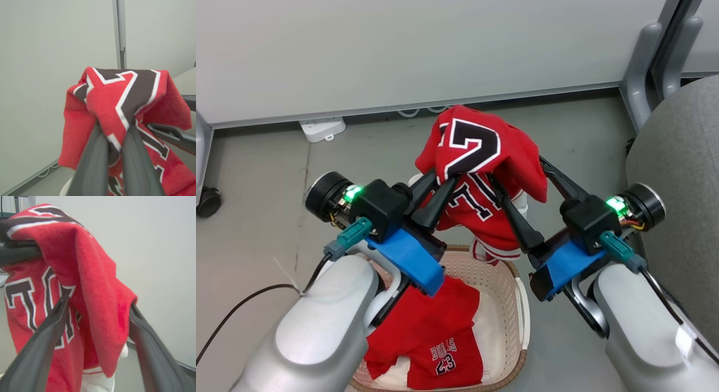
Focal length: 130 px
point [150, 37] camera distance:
78.5 cm
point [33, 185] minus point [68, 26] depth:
15.1 cm
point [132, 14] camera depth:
65.3 cm
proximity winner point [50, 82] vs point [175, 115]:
Point [175, 115]
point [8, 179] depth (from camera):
55.8 cm
